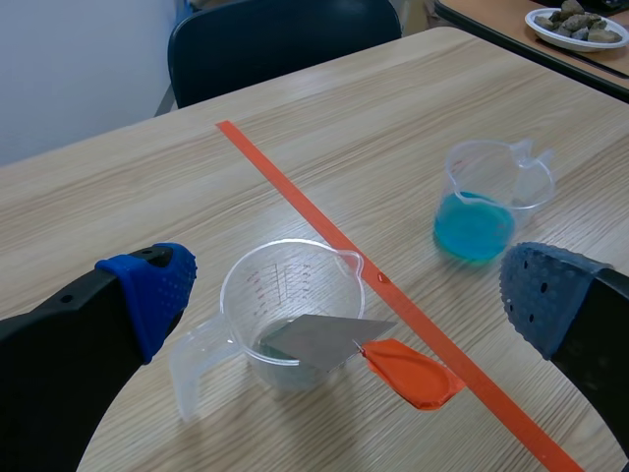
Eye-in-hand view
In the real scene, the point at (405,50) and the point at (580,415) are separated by 62 centimetres, point to point.
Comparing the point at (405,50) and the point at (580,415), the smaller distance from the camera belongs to the point at (580,415).
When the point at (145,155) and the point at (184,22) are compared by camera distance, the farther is the point at (184,22).
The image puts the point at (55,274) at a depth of 36 centimetres.
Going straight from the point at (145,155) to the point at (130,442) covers 33 centimetres.
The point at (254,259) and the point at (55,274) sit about 22 centimetres from each other.
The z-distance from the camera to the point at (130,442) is 27 centimetres.
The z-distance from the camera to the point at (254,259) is 28 centimetres.
